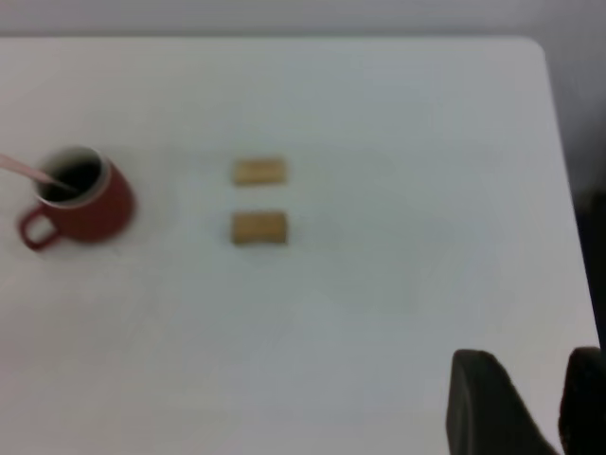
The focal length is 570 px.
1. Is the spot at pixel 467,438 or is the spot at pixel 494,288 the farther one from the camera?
the spot at pixel 494,288
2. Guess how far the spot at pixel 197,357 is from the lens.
60.7 centimeters
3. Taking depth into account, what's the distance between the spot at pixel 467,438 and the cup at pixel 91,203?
57.9 centimeters
